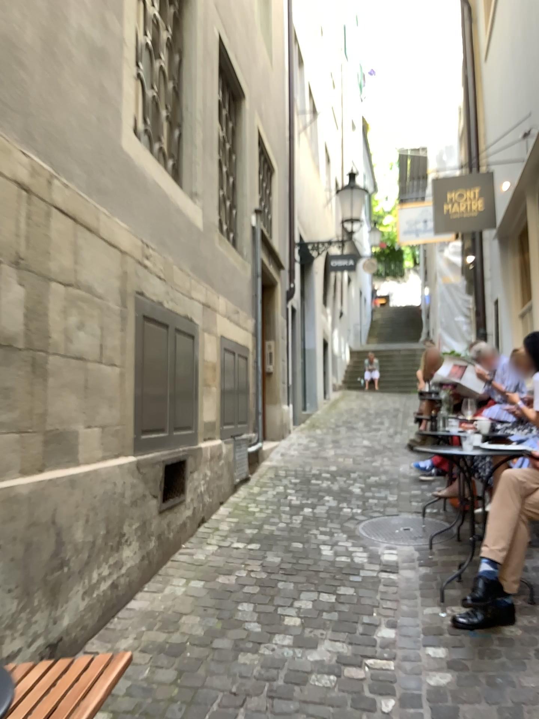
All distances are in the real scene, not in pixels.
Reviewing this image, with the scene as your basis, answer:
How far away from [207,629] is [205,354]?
224cm

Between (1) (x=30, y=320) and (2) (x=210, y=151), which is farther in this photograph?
(2) (x=210, y=151)

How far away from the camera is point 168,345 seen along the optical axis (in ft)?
12.4

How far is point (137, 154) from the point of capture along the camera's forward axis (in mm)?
3469

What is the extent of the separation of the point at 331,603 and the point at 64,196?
7.51 feet

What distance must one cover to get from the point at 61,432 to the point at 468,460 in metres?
2.63

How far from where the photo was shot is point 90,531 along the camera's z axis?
2.66m

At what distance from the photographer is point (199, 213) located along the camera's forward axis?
456 cm

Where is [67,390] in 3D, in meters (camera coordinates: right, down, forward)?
(-0.85, 0.14, 2.54)

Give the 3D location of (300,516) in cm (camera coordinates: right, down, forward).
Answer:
(23, 121, 461)

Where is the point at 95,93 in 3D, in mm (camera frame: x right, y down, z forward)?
(-827, -1249, 2877)

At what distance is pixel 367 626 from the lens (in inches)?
110

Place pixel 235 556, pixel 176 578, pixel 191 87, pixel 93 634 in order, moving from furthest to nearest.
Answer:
pixel 191 87, pixel 235 556, pixel 176 578, pixel 93 634

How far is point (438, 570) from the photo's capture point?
344 cm

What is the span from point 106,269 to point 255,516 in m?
2.41

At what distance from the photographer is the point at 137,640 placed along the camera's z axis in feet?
8.62

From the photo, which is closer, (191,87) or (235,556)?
(235,556)

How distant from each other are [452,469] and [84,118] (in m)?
3.23

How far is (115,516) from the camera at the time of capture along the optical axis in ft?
9.57

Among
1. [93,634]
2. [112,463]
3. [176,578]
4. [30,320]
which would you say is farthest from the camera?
[176,578]

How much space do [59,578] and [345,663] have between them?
1.20 meters

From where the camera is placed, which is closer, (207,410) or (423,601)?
(423,601)

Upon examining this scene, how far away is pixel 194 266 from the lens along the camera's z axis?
14.5 feet
